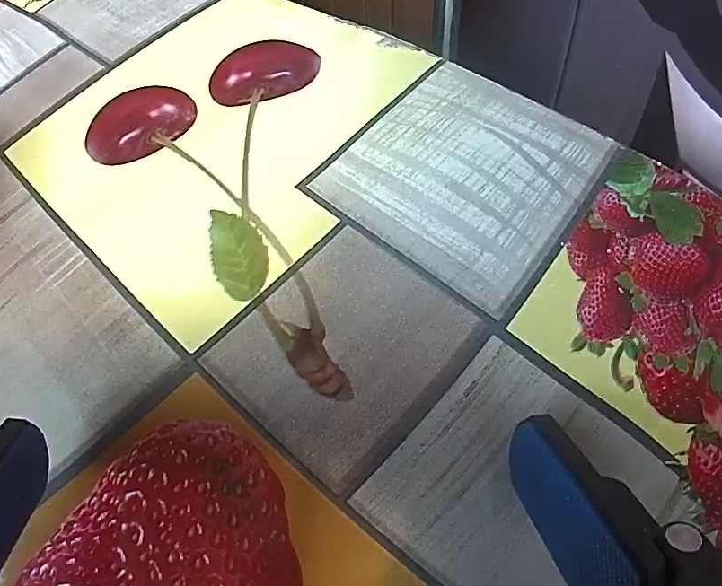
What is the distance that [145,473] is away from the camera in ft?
0.368

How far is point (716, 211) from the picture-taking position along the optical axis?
0.137 meters

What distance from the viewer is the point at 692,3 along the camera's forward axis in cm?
29.0

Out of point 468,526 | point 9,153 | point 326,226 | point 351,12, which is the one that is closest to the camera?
point 468,526

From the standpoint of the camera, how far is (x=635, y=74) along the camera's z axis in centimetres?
37.2

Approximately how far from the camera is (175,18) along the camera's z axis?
20.3 cm

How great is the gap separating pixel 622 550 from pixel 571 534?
16 mm

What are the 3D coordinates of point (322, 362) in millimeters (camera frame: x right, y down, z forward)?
(-9, 16, 127)

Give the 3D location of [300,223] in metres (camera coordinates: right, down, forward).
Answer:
(-0.016, -0.018, 0.146)

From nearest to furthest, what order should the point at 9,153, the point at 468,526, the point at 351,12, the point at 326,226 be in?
1. the point at 468,526
2. the point at 326,226
3. the point at 9,153
4. the point at 351,12

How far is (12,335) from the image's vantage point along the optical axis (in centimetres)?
12.8

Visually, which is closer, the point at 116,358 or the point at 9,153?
the point at 116,358

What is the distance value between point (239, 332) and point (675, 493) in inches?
4.38

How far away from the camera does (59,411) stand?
11.8 cm

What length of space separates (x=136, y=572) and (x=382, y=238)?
0.100 m

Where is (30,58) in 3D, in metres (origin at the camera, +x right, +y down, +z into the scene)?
(-0.141, -0.103, 0.195)

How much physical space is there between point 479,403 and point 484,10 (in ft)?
1.303

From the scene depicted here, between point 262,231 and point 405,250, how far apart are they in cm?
3.8

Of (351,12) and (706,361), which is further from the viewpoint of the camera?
(351,12)

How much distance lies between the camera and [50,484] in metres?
0.109

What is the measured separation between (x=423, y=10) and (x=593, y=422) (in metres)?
0.289

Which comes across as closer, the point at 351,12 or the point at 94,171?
the point at 94,171

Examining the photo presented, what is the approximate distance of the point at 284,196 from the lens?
0.151 meters
